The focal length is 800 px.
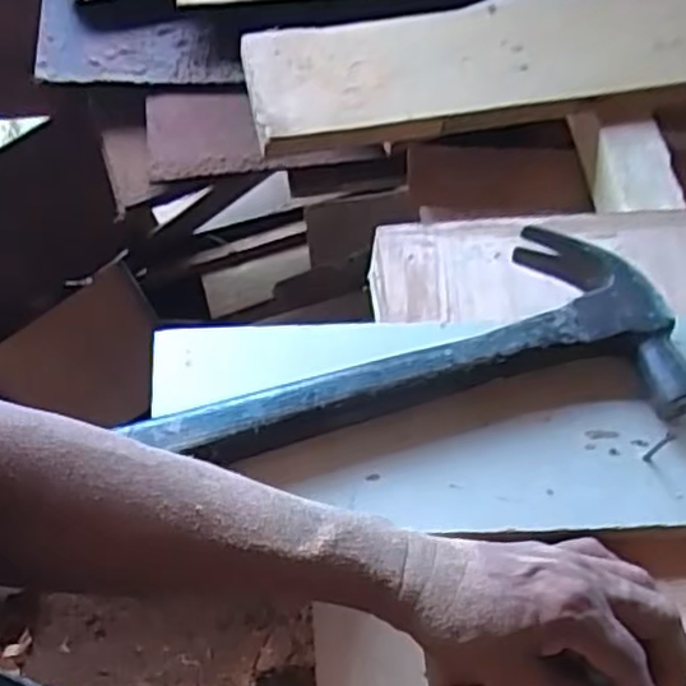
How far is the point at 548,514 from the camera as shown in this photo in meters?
0.430

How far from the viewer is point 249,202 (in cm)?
126.9

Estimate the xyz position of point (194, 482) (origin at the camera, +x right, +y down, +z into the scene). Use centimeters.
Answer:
(-6.9, 6.6, 35.2)

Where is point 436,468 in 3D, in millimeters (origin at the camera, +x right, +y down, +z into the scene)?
(49, 73, 441)

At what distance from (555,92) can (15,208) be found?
2.690 feet

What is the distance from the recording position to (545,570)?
0.365 meters

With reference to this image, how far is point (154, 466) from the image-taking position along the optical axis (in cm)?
34.7

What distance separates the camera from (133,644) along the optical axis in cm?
118.6

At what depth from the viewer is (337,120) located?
0.657 metres

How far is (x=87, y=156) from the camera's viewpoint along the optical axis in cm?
117.9

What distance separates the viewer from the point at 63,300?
4.042 ft

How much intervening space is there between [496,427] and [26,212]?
3.136ft

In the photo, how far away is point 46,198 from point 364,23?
0.650m

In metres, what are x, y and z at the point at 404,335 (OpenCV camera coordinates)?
(0.033, 0.001, 0.480)

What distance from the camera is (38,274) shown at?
124.2 cm
